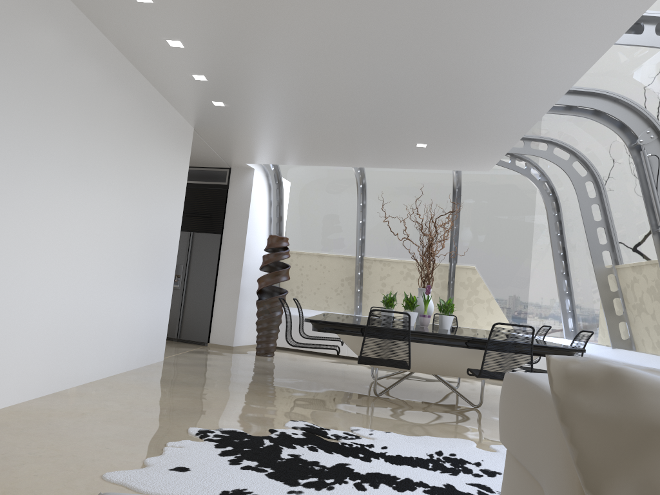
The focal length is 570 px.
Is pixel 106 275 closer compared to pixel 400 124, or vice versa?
pixel 106 275

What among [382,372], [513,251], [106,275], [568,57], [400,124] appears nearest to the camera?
[568,57]

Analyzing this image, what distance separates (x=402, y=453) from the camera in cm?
372

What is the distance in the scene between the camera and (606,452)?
0.65 metres

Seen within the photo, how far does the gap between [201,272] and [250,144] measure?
2.57 m

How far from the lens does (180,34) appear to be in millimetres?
4516

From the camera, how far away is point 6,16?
347cm

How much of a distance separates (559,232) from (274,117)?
4.86 meters

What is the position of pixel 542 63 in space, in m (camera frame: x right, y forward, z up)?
(1.61, 4.34, 1.40)

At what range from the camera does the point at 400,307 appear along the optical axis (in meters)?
9.66

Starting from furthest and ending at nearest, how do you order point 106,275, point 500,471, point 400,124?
point 400,124
point 106,275
point 500,471

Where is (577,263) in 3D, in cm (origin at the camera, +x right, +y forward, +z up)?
(362, 837, -24)

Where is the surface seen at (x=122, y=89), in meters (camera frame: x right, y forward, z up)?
(-1.86, 5.12, 1.42)

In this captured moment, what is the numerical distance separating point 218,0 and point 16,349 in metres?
2.76

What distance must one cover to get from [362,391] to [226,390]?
1.58m

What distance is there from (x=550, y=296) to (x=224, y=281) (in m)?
5.13

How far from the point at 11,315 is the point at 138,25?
7.72 ft

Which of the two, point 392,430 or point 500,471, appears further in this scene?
point 392,430

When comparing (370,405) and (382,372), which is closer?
(370,405)

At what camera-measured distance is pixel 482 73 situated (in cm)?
465

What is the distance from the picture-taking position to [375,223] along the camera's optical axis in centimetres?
963

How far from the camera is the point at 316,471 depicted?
10.3 feet

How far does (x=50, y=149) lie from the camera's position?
408 centimetres
